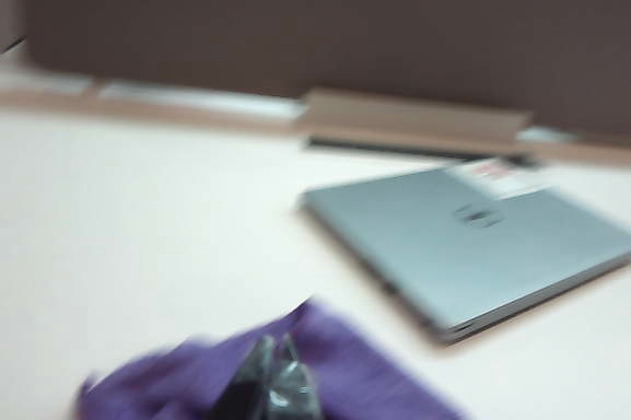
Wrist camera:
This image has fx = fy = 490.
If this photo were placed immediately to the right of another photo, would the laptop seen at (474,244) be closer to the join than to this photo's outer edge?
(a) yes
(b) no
(b) no
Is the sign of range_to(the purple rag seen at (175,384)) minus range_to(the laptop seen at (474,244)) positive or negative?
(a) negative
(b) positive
(a) negative
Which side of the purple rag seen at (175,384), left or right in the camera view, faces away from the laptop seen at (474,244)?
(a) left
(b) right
(a) left
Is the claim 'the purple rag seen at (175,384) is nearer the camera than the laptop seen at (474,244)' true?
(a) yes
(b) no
(a) yes
